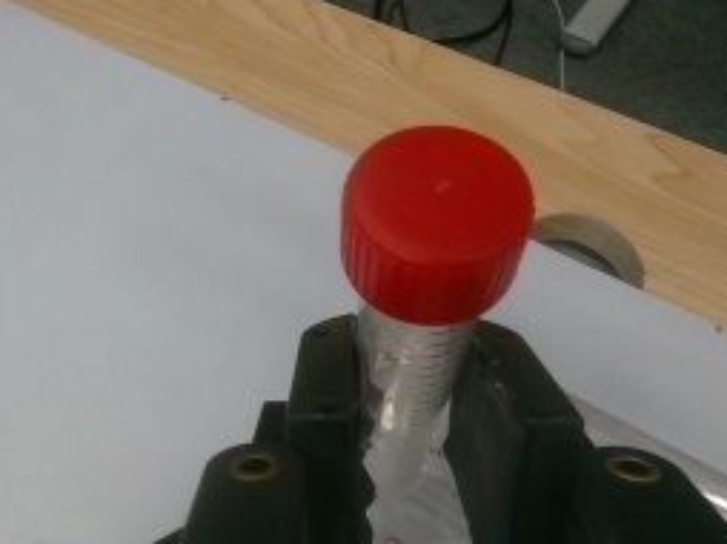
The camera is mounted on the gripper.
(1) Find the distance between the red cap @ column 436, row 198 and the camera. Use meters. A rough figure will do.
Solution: Approximately 0.05 m.
